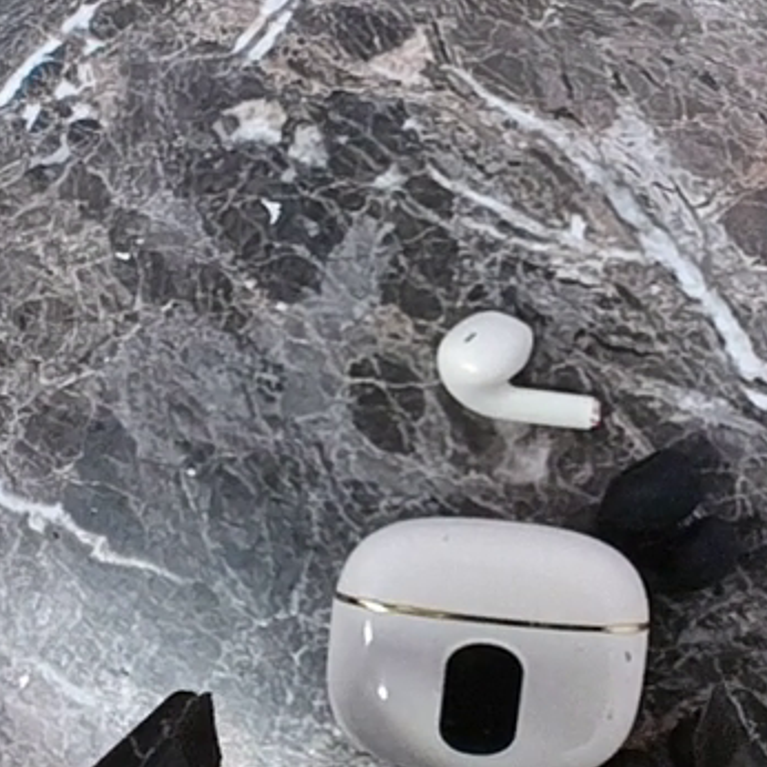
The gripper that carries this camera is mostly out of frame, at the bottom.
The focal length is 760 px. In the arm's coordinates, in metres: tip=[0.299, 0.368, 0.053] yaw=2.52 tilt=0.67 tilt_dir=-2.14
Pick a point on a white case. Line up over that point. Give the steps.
White case: at (488, 639)
Going straight down, the gripper lands at: (463, 709)
Offset right in the picture: about 0.004 m
Offset up in the picture: about 0.012 m
Picture right, in the arm's axes = (cos(yaw), sin(yaw)) = (cos(2.52), sin(2.52)) = (-0.813, 0.582)
Picture up, in the arm's axes = (-sin(yaw), cos(yaw)) = (-0.582, -0.813)
Move = offset right * picture right + offset up * picture up = 0.004 * (-0.813, 0.582) + 0.012 * (-0.582, -0.813) = (-0.010, -0.007) m
Goal = tip + move = (0.299, 0.368) + (-0.010, -0.007) = (0.289, 0.361) m
Distance to move = sqrt((-0.010)^2 + (-0.007)^2) = 0.012 m
Already lined up (within 0.02 m)? 0.012 < 0.02, so yes
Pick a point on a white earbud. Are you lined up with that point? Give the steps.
White earbud: at (484, 351)
Going straight down, the gripper lands at: (463, 709)
Offset right in the picture: about 0.004 m
Offset up in the picture: about 0.060 m
Picture right, in the arm's axes = (cos(yaw), sin(yaw)) = (cos(2.52), sin(2.52)) = (-0.813, 0.582)
Picture up, in the arm's axes = (-sin(yaw), cos(yaw)) = (-0.582, -0.813)
Move = offset right * picture right + offset up * picture up = 0.004 * (-0.813, 0.582) + 0.060 * (-0.582, -0.813) = (-0.038, -0.046) m
Goal = tip + move = (0.299, 0.368) + (-0.038, -0.046) = (0.261, 0.322) m
Distance to move = sqrt((-0.038)^2 + (-0.046)^2) = 0.060 m
Lined up (within 0.02 m)? 0.060 >= 0.02, so no
